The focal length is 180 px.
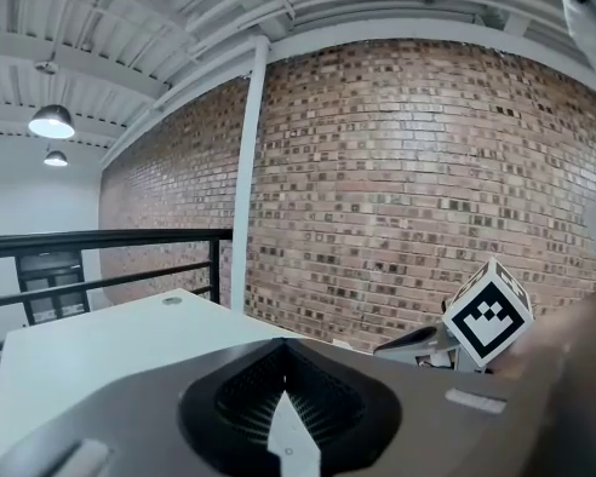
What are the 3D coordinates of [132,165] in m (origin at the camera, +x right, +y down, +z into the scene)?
(-2.694, -1.273, 2.257)

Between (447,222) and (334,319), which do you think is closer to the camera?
(447,222)

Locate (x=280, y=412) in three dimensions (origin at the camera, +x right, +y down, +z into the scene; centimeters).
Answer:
(-2.1, 25.9, 20.6)

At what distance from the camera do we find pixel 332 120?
1.023 metres

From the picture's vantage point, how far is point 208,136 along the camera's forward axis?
4.756 feet

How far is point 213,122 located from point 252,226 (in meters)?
1.085

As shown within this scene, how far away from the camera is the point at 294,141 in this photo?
1123 mm

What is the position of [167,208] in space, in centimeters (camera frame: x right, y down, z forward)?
(-142.0, -34.6, 172.7)

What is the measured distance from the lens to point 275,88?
117.0cm

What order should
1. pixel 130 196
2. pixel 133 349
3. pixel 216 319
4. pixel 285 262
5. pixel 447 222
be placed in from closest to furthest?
pixel 133 349
pixel 216 319
pixel 447 222
pixel 285 262
pixel 130 196

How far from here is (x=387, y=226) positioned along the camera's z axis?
36.63 inches

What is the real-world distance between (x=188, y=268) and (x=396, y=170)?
51.70 inches

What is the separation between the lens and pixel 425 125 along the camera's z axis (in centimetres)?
82.0

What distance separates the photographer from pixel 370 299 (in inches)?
38.00

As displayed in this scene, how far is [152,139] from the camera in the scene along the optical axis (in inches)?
77.05

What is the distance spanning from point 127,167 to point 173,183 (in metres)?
1.900

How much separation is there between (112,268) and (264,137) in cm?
439.3

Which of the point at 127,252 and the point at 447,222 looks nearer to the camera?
the point at 447,222

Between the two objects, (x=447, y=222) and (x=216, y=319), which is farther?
(x=447, y=222)

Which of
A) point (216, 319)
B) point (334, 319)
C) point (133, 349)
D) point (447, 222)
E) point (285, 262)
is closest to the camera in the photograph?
point (133, 349)

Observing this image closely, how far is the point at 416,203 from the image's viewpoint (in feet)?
2.850

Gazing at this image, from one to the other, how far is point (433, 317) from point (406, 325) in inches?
5.95

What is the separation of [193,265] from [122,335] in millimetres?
793
